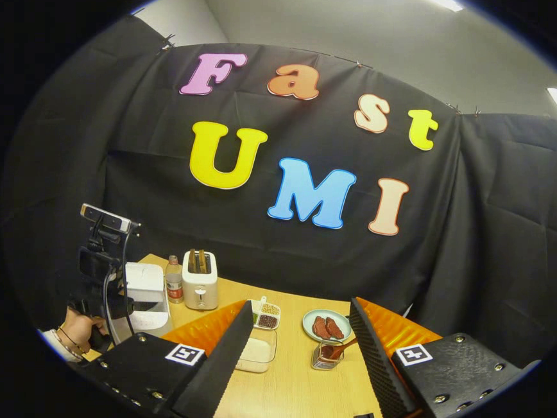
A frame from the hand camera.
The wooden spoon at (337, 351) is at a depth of 0.43 m.
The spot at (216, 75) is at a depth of 0.74 m.
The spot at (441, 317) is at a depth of 0.61 m.
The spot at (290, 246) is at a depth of 0.92 m.
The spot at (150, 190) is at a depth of 0.84 m.
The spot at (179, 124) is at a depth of 0.79 m.
